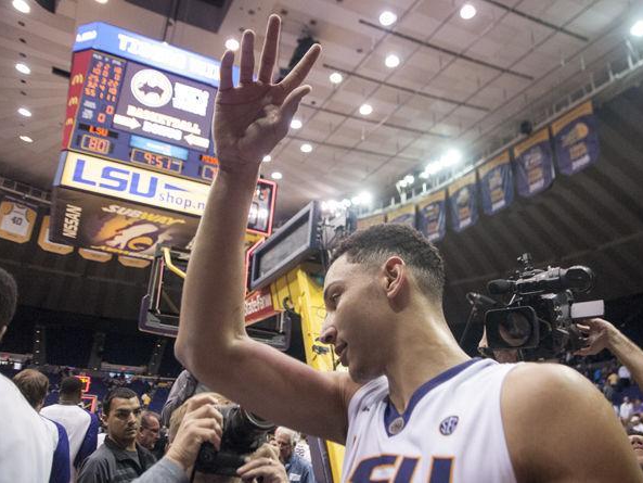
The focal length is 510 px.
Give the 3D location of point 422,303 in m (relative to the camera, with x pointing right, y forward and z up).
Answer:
(0.28, 1.43, -0.17)

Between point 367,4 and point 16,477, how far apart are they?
29.4 ft

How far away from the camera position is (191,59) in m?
7.36

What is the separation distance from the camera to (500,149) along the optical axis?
12.4m

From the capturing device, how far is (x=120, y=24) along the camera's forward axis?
9.51m

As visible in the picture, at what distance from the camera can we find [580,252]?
15145 mm

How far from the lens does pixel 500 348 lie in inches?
69.9

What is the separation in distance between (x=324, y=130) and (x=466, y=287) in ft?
28.7

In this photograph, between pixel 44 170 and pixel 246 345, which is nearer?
pixel 246 345

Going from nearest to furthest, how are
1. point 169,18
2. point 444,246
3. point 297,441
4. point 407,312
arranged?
point 407,312 → point 297,441 → point 169,18 → point 444,246

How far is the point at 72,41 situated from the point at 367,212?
31.6 ft

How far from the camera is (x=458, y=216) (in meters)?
12.6

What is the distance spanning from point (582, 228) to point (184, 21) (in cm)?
1191

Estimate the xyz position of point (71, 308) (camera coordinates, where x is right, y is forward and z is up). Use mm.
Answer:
(-10280, 20953, -2760)

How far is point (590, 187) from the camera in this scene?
1361 centimetres

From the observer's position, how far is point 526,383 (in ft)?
3.40

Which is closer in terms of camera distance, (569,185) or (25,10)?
(25,10)

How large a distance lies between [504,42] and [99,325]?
61.4ft

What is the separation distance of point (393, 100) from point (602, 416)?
445 inches

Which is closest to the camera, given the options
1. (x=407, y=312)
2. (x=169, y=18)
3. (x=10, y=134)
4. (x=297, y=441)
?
(x=407, y=312)

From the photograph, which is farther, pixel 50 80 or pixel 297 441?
pixel 50 80

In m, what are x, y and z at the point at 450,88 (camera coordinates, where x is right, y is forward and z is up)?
(2.85, 11.19, 3.37)

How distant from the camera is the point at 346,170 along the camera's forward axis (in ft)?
48.3
